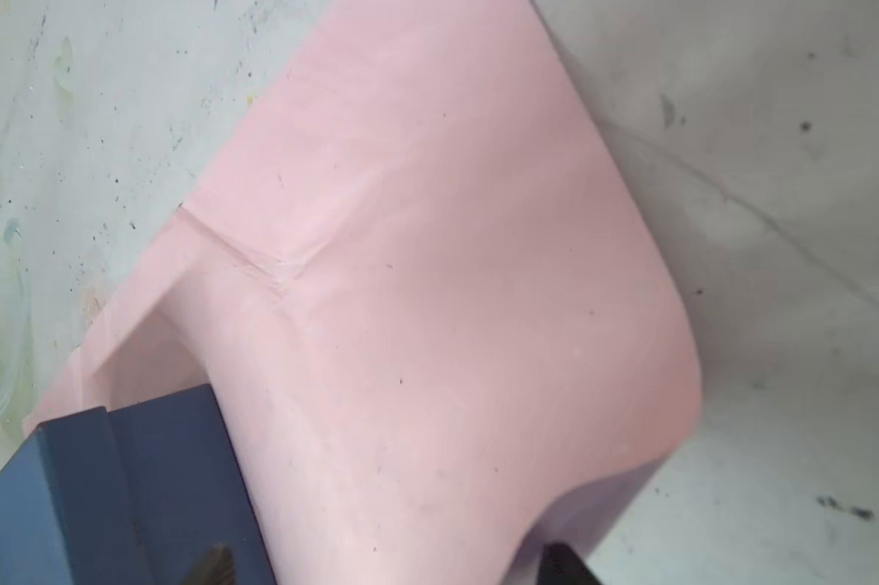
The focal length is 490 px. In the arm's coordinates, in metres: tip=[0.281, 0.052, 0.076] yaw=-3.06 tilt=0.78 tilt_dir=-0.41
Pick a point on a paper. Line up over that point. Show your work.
Paper: pixel (402, 274)
Where the gripper would land: (530, 451)
Gap right in the picture ≈ -0.046 m
Gap up in the picture ≈ 0.046 m
Picture right, in the arm's axes = (cos(yaw), sin(yaw)) = (cos(-3.06), sin(-3.06)) = (-0.997, -0.082)
Picture up, in the arm's axes = (-sin(yaw), cos(yaw)) = (0.082, -0.997)
Move = gap right * picture right + gap up * picture up = -0.046 * (-0.997, -0.082) + 0.046 * (0.082, -0.997) = (0.050, -0.042) m
New position = tip + move = (0.281, 0.052) + (0.050, -0.042) = (0.331, 0.010) m
Distance to move = sqrt(0.050^2 + (-0.042)^2) = 0.065 m
Lined up already (within 0.02 m)? 0.065 >= 0.02, so no
